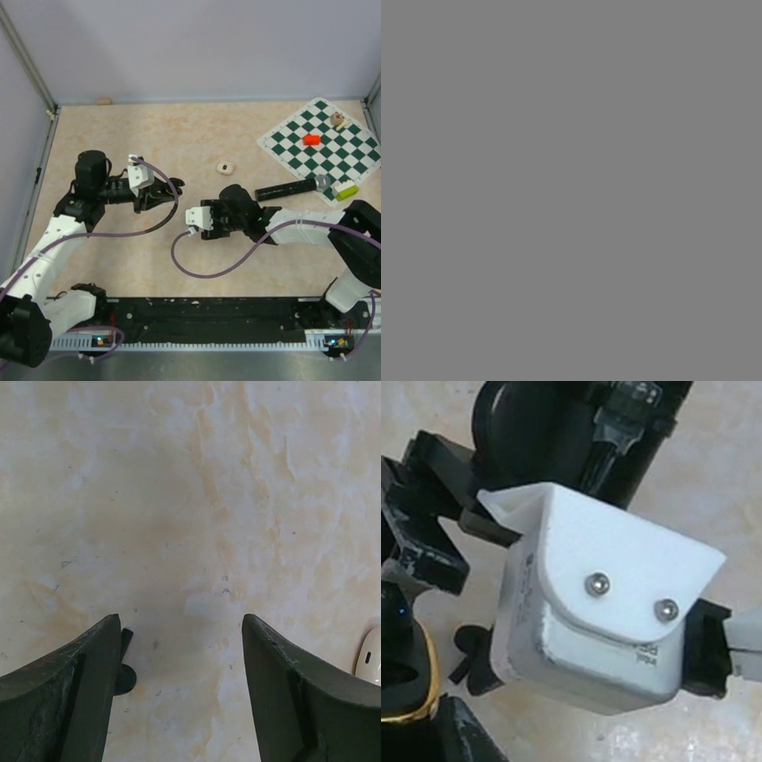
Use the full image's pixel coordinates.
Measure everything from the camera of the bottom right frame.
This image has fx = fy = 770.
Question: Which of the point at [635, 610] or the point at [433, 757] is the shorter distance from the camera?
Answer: the point at [433, 757]

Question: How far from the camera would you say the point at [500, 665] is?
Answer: 19.5 centimeters

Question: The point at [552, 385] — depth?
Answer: 25.3 centimeters

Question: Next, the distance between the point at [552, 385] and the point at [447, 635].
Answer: 17.0 centimeters

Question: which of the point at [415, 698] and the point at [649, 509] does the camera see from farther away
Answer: the point at [649, 509]

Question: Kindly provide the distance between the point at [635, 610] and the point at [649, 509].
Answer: 25.1 centimeters

